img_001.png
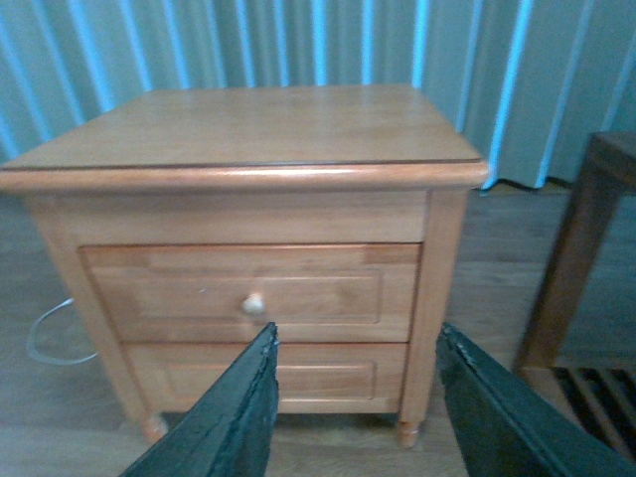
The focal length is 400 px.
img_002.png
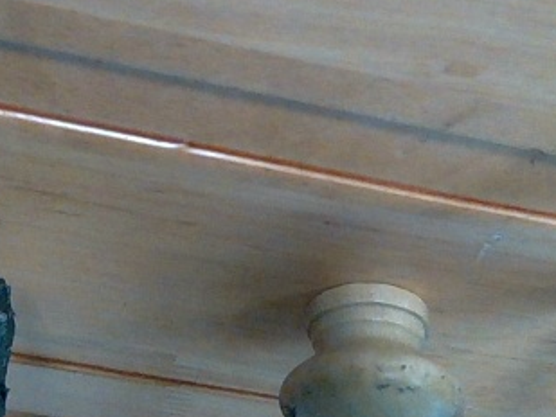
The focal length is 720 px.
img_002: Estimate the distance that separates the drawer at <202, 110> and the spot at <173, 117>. It's about 0.4 centimeters.
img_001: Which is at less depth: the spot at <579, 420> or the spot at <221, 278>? Closer: the spot at <221, 278>
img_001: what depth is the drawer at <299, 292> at I'd estimate 46.3 centimeters.
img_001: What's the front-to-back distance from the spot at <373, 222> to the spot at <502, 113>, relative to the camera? It's 96.5 centimeters farther away.
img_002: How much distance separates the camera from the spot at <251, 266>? Maybe 10.7 centimeters.
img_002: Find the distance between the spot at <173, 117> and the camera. It's about 8.2 centimeters away.
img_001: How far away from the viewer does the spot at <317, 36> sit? I'd say 127.3 centimeters.
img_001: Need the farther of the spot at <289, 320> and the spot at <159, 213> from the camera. Farther: the spot at <289, 320>
